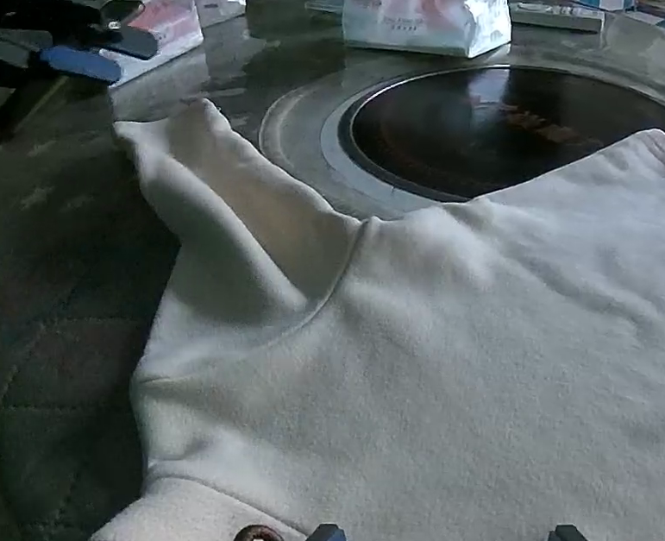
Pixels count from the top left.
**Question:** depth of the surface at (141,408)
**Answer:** Approximately 21.0 cm.

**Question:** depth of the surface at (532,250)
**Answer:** Approximately 26.4 cm.

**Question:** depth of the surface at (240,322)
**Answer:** Approximately 23.5 cm.

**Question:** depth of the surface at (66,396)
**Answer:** Approximately 23.9 cm.

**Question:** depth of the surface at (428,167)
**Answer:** Approximately 35.5 cm.

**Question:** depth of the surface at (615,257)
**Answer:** Approximately 25.6 cm.

